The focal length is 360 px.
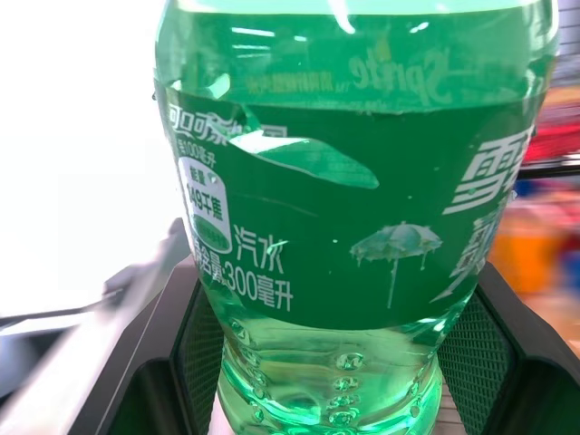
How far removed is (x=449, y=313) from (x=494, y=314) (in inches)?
0.40

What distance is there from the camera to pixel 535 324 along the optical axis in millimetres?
62

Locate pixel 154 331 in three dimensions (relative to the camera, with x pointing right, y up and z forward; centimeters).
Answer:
(-2.4, -2.0, 6.3)

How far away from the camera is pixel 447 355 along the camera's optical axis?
0.256 ft

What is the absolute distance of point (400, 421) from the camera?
77mm

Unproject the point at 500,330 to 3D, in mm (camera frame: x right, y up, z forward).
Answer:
(38, -20, 63)

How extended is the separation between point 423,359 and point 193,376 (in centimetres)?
4.3

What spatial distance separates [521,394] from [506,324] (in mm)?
11

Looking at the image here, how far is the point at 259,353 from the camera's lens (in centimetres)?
6.5

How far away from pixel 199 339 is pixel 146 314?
0.037 ft

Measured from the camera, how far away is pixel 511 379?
0.06 m

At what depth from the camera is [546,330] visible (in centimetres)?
6.1

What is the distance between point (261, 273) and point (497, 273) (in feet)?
0.17

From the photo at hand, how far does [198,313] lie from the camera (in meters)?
0.07

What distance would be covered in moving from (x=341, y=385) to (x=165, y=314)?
3.5 cm

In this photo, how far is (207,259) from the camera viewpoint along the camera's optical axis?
6.0 centimetres

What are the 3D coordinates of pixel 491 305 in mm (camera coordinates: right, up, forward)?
(38, -16, 67)

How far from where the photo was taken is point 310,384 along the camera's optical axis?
67mm
